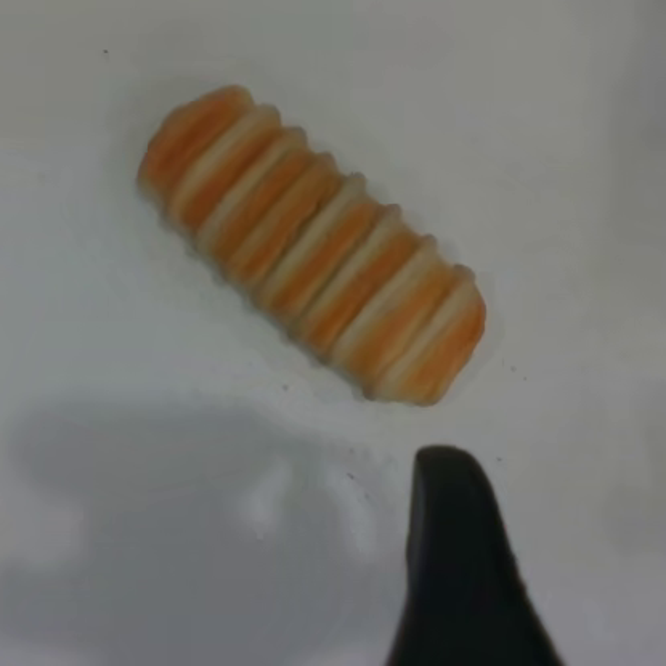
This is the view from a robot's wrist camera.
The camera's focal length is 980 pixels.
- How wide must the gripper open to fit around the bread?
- 5.6 cm
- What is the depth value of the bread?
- 32.8 cm
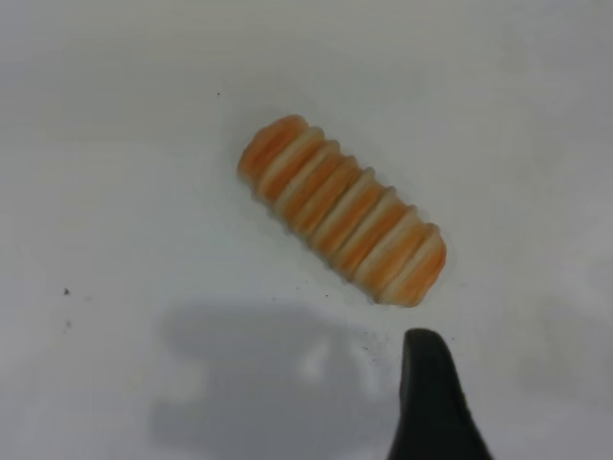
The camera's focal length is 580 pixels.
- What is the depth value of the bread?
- 32.8 cm
